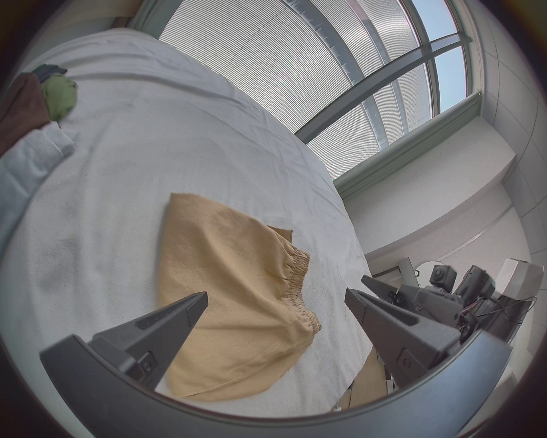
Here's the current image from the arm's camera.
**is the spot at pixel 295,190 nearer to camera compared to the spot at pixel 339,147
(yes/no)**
Yes

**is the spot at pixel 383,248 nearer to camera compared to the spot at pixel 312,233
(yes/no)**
No

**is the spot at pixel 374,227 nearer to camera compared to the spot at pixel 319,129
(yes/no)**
No

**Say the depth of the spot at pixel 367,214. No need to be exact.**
6 feet

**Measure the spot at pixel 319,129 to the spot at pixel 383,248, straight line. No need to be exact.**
5 feet

